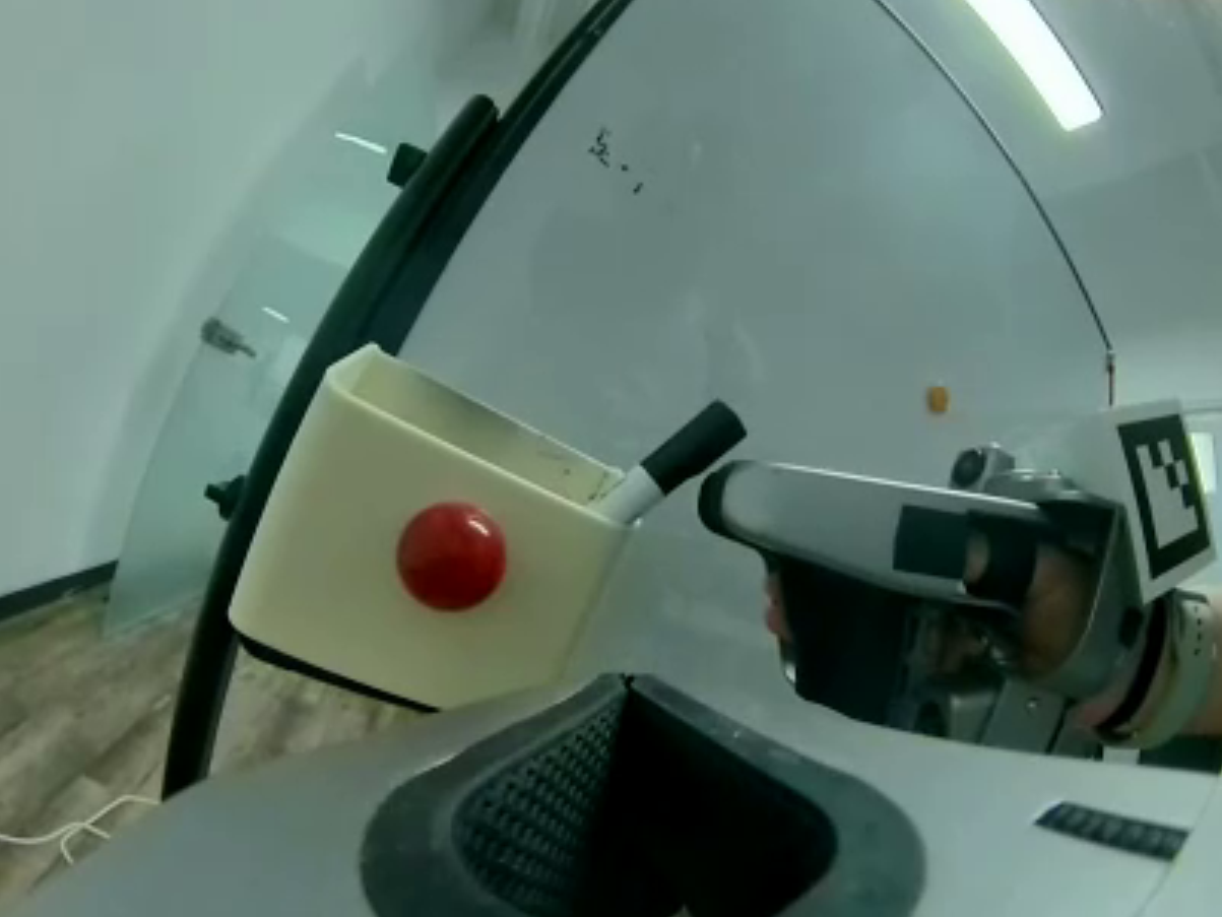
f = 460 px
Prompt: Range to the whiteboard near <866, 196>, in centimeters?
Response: Approx. 37.9 cm.

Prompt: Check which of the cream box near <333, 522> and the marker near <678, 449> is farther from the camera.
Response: The marker.

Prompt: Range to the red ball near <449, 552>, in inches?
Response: Approx. 4.7 in.

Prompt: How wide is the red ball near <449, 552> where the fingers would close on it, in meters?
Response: Approx. 0.029 m.

